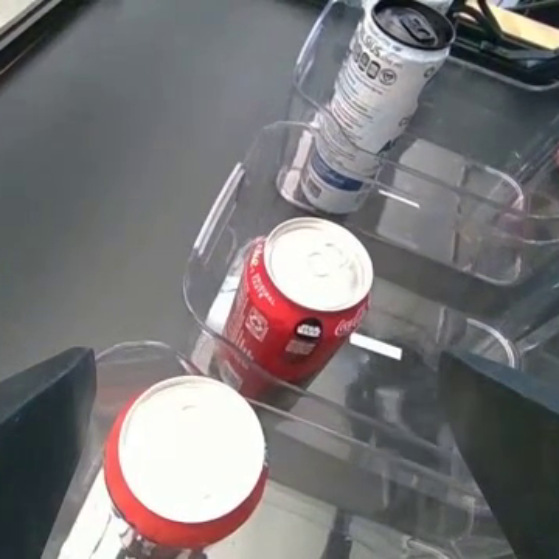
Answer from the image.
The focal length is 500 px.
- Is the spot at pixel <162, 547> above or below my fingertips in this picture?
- below
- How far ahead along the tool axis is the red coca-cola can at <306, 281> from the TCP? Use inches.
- approximately 5.0 inches
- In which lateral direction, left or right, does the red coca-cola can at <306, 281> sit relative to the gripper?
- right
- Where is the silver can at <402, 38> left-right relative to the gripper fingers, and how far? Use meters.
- 0.094 meters right
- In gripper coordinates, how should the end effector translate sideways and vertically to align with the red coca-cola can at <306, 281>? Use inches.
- 1.0 inches right; 1.0 inches down
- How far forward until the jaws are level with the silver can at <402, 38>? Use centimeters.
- approximately 24.0 centimeters
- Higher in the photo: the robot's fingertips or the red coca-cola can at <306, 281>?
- the red coca-cola can at <306, 281>
